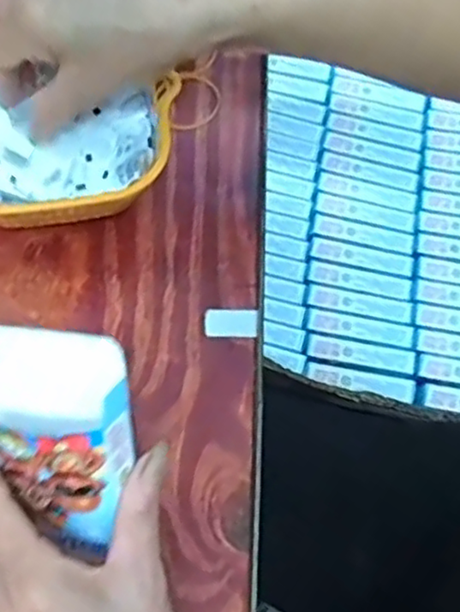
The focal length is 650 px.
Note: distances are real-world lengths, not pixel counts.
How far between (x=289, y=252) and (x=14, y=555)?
0.414m

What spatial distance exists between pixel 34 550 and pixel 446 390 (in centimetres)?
42.1

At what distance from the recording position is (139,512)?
271 mm

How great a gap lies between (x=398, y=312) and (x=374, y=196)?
0.115 m

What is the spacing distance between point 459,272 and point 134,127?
1.162 ft

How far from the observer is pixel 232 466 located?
368 mm

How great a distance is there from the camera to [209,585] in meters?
0.341

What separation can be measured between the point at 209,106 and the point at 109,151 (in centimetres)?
10.0

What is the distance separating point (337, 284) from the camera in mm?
601

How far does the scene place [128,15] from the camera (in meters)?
0.316

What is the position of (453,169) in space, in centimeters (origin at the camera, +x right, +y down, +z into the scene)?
(20.4, -12.3, 66.1)

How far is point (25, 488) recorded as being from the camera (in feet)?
0.912

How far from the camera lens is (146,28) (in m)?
0.318

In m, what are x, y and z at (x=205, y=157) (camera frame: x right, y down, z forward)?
(-0.018, -0.096, 0.440)

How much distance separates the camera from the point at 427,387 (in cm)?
57.8

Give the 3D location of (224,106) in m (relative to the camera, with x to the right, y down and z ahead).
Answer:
(-0.006, -0.132, 0.458)

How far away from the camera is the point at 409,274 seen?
2.009ft

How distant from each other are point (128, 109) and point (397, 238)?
1.040 feet
